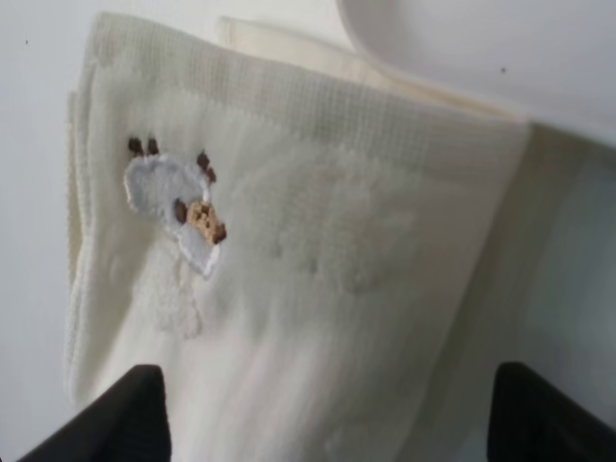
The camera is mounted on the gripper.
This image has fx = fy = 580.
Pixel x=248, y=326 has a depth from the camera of 15.0 cm.
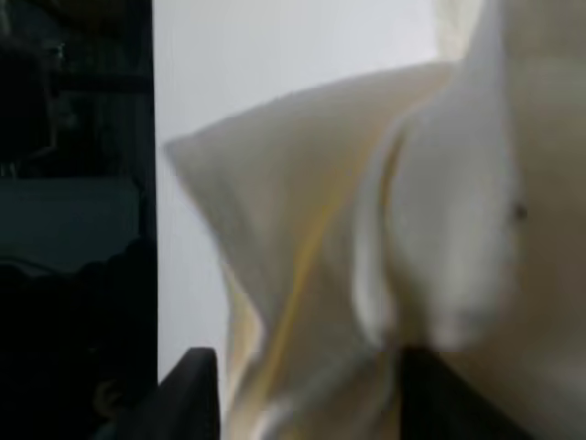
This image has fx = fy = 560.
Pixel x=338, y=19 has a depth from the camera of 20.5 cm.
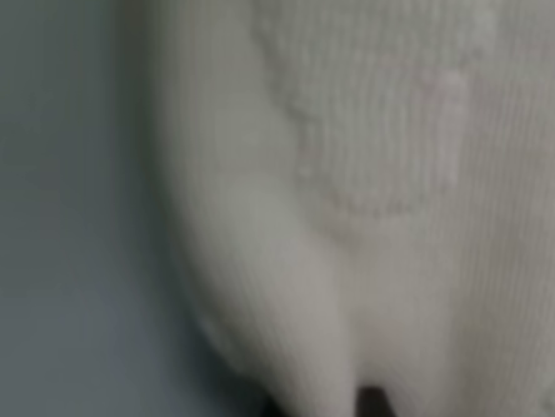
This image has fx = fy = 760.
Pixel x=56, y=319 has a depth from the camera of 11.3 cm.
